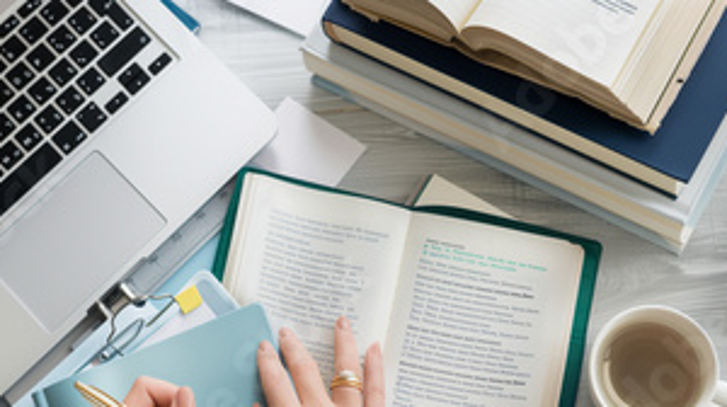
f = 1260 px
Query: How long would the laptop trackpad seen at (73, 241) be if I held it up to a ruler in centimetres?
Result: 10.0 cm
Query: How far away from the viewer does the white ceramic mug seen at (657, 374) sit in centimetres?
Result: 78.7 cm
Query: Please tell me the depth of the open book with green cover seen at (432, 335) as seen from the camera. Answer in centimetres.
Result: 80.8 cm
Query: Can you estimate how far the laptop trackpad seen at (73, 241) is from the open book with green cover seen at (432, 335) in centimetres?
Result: 23.6 cm
